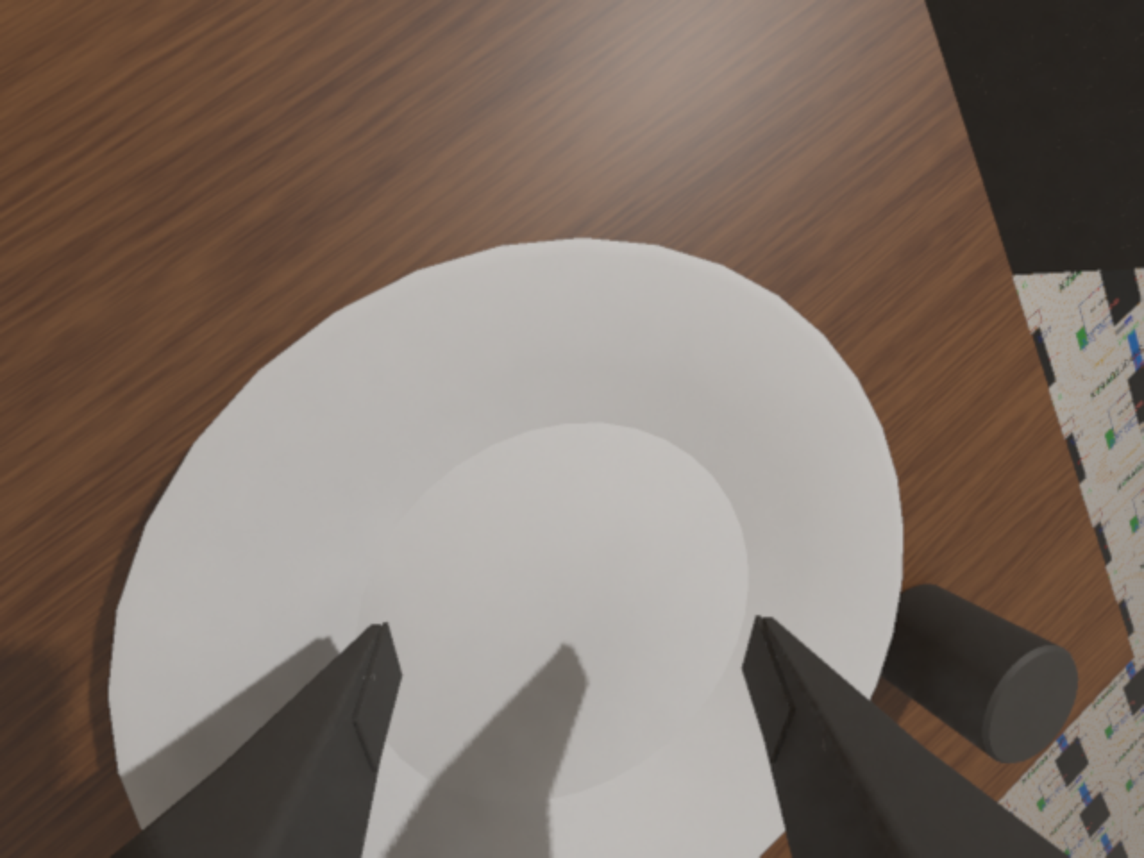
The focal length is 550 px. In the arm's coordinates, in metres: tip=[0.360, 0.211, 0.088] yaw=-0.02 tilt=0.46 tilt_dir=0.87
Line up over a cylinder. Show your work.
Cylinder: at (980, 672)
Spot straight below the gripper: (533, 575)
Offset right in the image ≈ 0.123 m
Offset up in the image ≈ -0.037 m
Image right, in the arm's axes = (cos(yaw), sin(yaw)) = (cos(-0.02), sin(-0.02)) = (1.000, -0.020)
Image up, in the arm's axes = (-sin(yaw), cos(yaw)) = (0.020, 1.000)
Move = offset right · image right + offset up · image up = 0.123 · (1.000, -0.020) + (-0.037) · (0.020, 1.000) = (0.122, -0.039) m
Goal = tip + move = (0.360, 0.211) + (0.122, -0.039) = (0.482, 0.172) m
Length of the move = √(0.122² + (-0.039)²) = 0.128 m
Lined up to begin with (within 0.02 m)? 0.128 ≥ 0.02, so no
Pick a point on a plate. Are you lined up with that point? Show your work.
Plate: at (522, 553)
Spot straight below the gripper: (533, 575)
Offset right in the image ≈ -0.002 m
Offset up in the image ≈ 0.007 m
Image right, in the arm's axes = (cos(yaw), sin(yaw)) = (cos(-0.02), sin(-0.02)) = (1.000, -0.020)
Image up, in the arm's axes = (-sin(yaw), cos(yaw)) = (0.020, 1.000)
Move = offset right · image right + offset up · image up = -0.002 · (1.000, -0.020) + 0.007 · (0.020, 1.000) = (-0.002, 0.007) m
Goal = tip + move = (0.360, 0.211) + (-0.002, 0.007) = (0.358, 0.218) m
Length of the move = √((-0.002)² + 0.007²) = 0.007 m
Lined up (within 0.02 m)? 0.007 < 0.02, so yes
